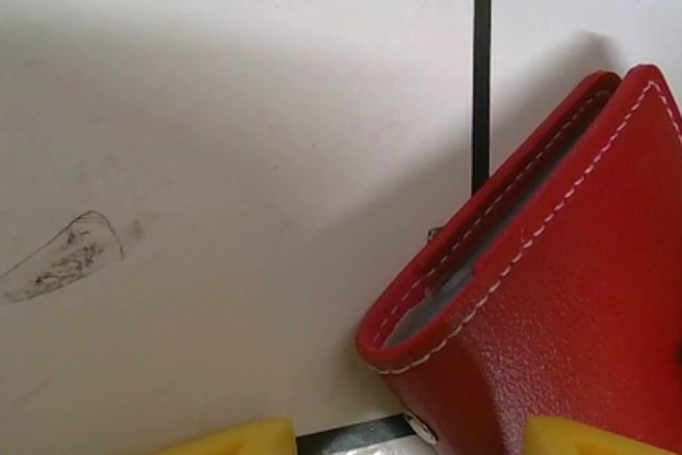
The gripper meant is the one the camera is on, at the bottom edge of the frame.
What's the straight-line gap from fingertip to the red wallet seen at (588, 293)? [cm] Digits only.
3.8

